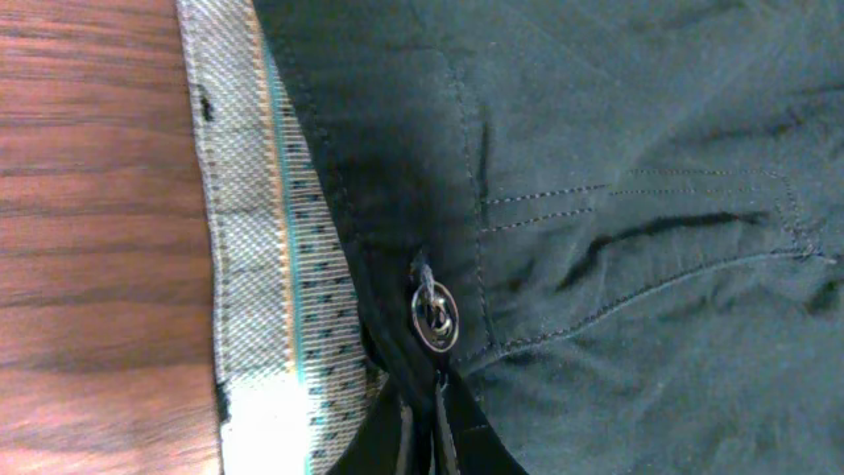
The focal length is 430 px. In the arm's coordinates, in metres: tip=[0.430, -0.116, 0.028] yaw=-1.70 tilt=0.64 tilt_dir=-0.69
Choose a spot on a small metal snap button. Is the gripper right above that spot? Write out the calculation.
Small metal snap button: pixel (431, 308)
Spot straight below the gripper: (390, 365)
Error right in the picture ≈ 0.012 m
Error up in the picture ≈ 0.016 m
Picture right, in the arm's axes = (cos(yaw), sin(yaw)) = (cos(-1.70), sin(-1.70)) = (-0.129, -0.992)
Picture up, in the arm's axes = (-sin(yaw), cos(yaw)) = (0.992, -0.129)
Move = error right * picture right + error up * picture up = 0.012 * (-0.129, -0.992) + 0.016 * (0.992, -0.129) = (0.014, -0.014) m
Goal = tip + move = (0.430, -0.116) + (0.014, -0.014) = (0.444, -0.130) m
Distance to move = sqrt(0.014^2 + (-0.014)^2) = 0.01980 m
Lined up (within 0.02 m)? 0.01980 < 0.02, so yes
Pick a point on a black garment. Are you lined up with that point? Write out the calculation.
Black garment: pixel (590, 144)
Spot straight below the gripper: (390, 365)
Error right in the picture ≈ 0.073 m
Error up in the picture ≈ 0.071 m
Picture right, in the arm's axes = (cos(yaw), sin(yaw)) = (cos(-1.70), sin(-1.70)) = (-0.129, -0.992)
Picture up, in the arm's axes = (-sin(yaw), cos(yaw)) = (0.992, -0.129)
Move = error right * picture right + error up * picture up = 0.073 * (-0.129, -0.992) + 0.071 * (0.992, -0.129) = (0.061, -0.082) m
Goal = tip + move = (0.430, -0.116) + (0.061, -0.082) = (0.491, -0.198) m
Distance to move = sqrt(0.061^2 + (-0.082)^2) = 0.102 m
Lined up (within 0.02 m)? 0.102 >= 0.02, so no
